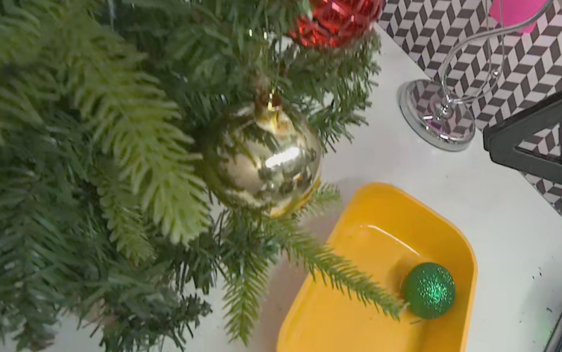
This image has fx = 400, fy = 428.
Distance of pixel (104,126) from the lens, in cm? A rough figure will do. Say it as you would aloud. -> thirteen centimetres
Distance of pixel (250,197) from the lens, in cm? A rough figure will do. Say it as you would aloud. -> twenty centimetres
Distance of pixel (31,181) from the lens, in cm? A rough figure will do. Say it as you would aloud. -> eighteen centimetres
